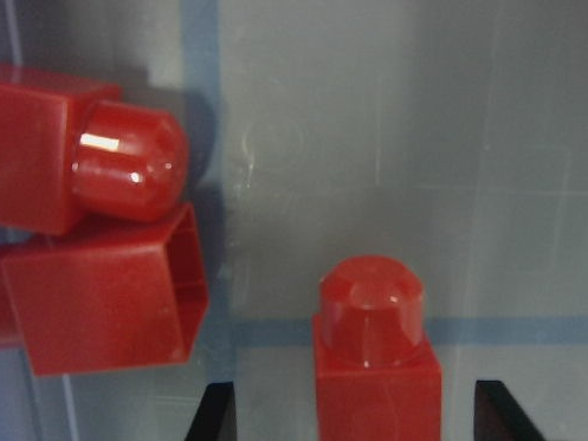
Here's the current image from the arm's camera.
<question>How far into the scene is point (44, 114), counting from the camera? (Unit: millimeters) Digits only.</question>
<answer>114</answer>
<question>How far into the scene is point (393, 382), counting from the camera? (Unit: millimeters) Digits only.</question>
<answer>131</answer>
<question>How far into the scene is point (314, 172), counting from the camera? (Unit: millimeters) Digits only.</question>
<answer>155</answer>
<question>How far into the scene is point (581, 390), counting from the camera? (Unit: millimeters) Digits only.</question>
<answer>180</answer>
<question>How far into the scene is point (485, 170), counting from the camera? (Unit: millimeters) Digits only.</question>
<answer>156</answer>
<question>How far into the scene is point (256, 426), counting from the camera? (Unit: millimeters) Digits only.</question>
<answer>182</answer>
